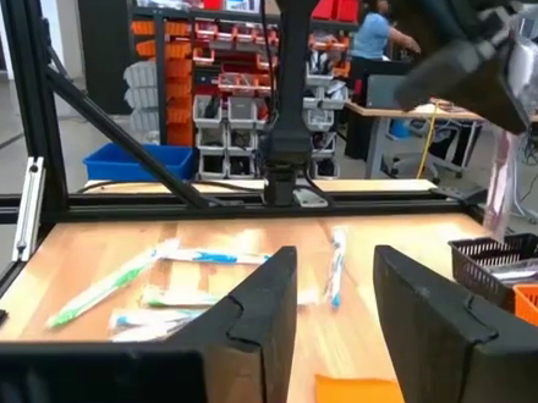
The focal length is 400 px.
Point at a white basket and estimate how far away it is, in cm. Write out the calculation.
Position in the image: (140, 75)
Endpoints: (124, 74), (155, 74)
Span in the image = 155 - 124 = 31 px
Actual span ≈ 20.4 cm
Depth = focal length * actual span / span in the image = 400 * 20.4 / 31 = 263.2 cm
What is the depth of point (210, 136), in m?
2.28
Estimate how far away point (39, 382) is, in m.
0.04
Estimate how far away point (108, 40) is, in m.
3.95
